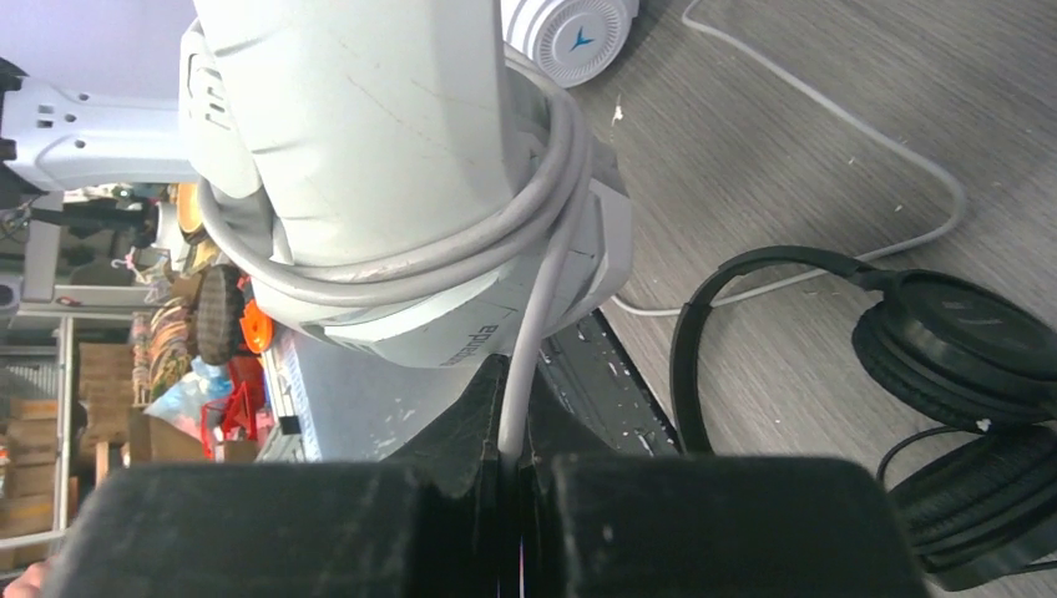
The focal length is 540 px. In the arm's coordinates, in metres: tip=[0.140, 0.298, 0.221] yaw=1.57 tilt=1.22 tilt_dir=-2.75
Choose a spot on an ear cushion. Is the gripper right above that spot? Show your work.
Ear cushion: at (996, 470)
Where the gripper would land: (510, 371)
Gap right in the image ≈ 0.086 m
Gap up in the image ≈ -0.033 m
Image right, in the arm's axes = (cos(yaw), sin(yaw)) = (cos(1.57), sin(1.57)) = (0.001, 1.000)
Image up, in the arm's axes = (-sin(yaw), cos(yaw)) = (-1.000, 0.001)
Move = gap right × image right + gap up × image up = 0.086 × (0.001, 1.000) + (-0.033) × (-1.000, 0.001) = (0.033, 0.086) m
Goal = tip + move = (0.140, 0.298) + (0.033, 0.086) = (0.173, 0.384) m
Length of the move = √(0.033² + 0.086²) = 0.092 m
Lined up (within 0.02 m)? 0.092 ≥ 0.02, so no
